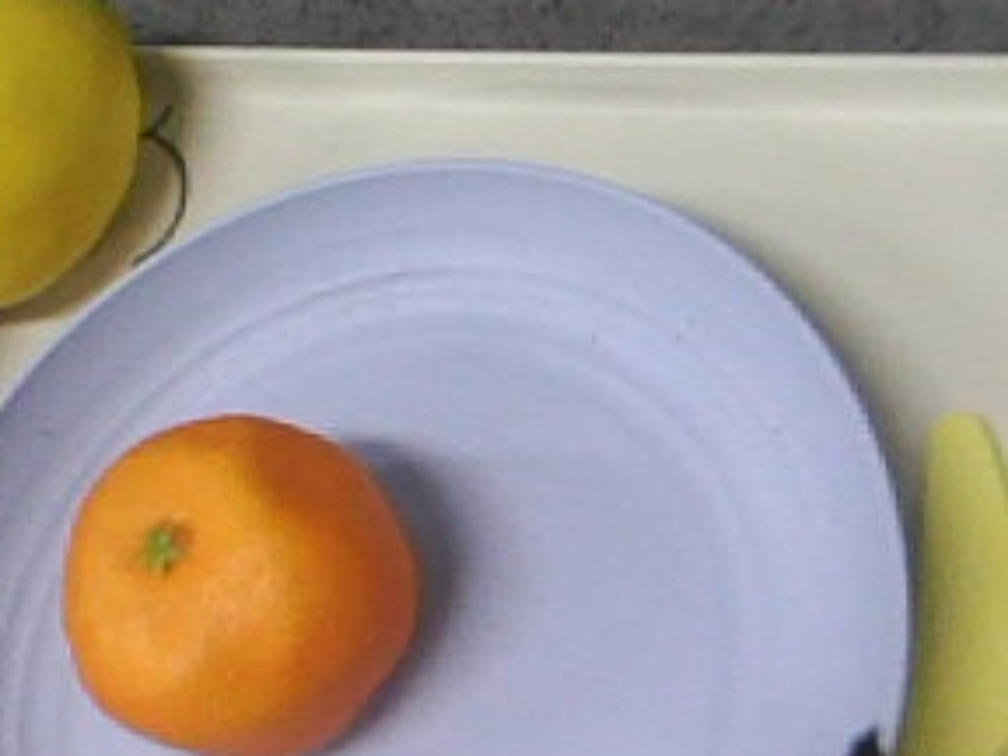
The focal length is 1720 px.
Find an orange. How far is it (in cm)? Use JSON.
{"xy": [236, 568], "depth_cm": 32.3}
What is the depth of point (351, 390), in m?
0.405
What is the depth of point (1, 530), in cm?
40.2
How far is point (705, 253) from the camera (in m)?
0.378
